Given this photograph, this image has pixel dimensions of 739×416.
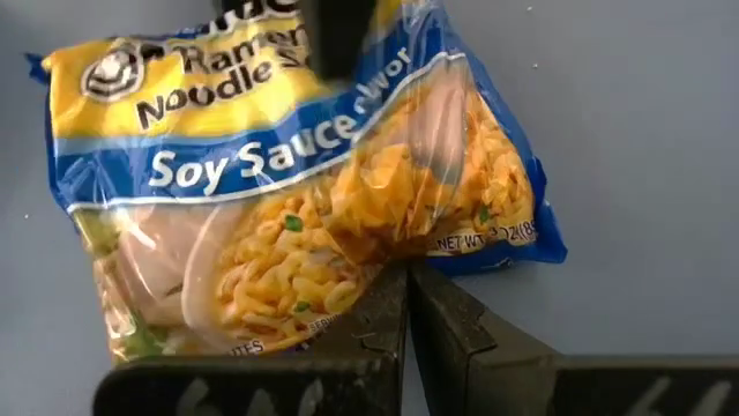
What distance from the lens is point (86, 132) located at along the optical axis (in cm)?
8.9

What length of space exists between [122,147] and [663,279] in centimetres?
13.3

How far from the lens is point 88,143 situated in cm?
8.9

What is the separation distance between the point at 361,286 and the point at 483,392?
4.2cm

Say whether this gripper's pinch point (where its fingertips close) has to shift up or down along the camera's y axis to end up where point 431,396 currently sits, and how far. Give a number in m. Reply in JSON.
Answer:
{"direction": "down", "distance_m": 0.021}

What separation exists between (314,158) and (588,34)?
0.302 feet

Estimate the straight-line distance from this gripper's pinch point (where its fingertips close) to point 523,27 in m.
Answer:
0.085

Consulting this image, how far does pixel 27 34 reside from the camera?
14.8 centimetres

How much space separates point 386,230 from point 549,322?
4.6cm

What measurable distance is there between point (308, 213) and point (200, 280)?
28mm

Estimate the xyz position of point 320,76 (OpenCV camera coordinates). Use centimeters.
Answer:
(-1.2, -3.2, 8.9)

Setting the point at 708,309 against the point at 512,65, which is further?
the point at 512,65

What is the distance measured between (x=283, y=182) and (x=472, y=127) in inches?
1.85

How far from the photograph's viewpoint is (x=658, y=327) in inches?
3.39

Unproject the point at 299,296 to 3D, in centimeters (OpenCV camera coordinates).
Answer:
(-1.7, 1.9, 8.5)

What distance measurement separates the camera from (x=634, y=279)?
0.295ft

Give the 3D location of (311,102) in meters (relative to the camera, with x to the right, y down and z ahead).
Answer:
(-0.014, -0.026, 0.088)

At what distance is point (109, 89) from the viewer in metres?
0.091

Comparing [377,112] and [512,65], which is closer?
[377,112]

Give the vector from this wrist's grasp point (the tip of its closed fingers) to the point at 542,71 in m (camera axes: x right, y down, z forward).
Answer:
(0.040, -0.061, 0.000)

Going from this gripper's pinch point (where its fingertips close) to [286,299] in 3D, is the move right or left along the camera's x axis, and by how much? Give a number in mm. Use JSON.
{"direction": "left", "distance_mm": 30}

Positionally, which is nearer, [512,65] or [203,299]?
[203,299]

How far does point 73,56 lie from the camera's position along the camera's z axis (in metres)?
0.093

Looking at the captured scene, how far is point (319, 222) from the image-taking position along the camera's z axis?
8.5 cm

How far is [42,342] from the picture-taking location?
0.108 meters
